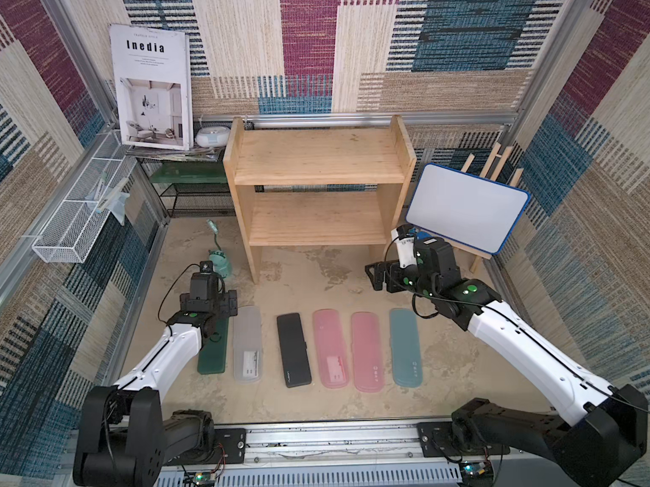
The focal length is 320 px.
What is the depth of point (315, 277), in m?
1.05
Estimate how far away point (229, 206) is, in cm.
75.3
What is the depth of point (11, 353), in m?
0.62
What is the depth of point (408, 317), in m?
0.95
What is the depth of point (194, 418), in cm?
63.7
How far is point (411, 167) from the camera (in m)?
0.68
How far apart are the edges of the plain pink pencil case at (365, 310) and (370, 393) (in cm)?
23.0
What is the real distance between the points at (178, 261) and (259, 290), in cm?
30.6
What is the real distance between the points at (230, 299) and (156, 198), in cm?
44.4
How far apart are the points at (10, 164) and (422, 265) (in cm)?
81.7
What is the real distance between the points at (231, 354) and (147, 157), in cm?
56.3
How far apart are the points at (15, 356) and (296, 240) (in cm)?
64.1
